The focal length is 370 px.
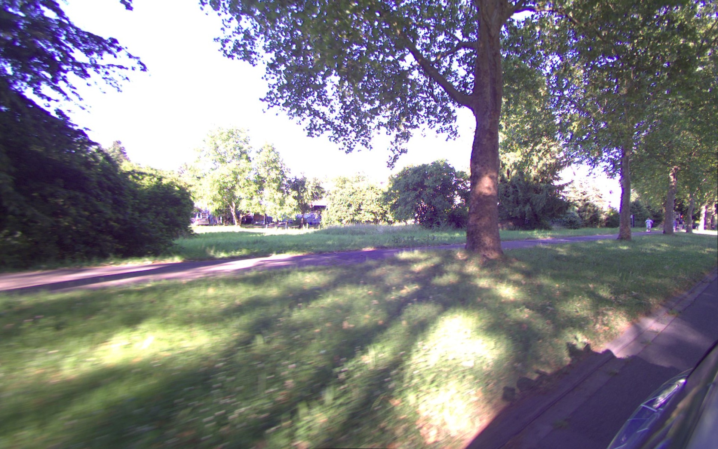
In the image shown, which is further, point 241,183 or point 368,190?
point 368,190

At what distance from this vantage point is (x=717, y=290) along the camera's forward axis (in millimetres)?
7883

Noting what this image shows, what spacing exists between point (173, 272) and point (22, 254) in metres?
4.42

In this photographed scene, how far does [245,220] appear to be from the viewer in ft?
209

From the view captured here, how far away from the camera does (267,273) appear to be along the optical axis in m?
7.41

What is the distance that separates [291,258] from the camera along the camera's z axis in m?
10.5

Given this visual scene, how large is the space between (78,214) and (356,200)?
4152 cm

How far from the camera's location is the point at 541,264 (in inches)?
357

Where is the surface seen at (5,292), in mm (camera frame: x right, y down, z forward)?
(-5318, 1050, 5661)

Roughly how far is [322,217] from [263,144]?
1303cm

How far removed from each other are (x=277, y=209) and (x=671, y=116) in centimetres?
3806

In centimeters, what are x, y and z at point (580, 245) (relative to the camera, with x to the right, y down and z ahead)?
(964, 104, 1580)

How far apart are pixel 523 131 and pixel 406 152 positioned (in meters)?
11.6

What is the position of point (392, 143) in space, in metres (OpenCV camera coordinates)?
(1.71, -3.25, 16.35)

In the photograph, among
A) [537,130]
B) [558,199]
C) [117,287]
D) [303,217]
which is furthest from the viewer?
[303,217]

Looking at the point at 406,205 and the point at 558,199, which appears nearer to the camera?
the point at 406,205

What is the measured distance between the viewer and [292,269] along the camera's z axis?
25.8 feet

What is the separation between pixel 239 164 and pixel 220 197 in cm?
792

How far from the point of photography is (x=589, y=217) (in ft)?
210

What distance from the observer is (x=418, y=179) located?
114 ft

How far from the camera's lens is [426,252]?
10.3 m

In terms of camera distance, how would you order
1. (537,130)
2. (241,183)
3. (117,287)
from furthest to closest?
(241,183) > (537,130) > (117,287)
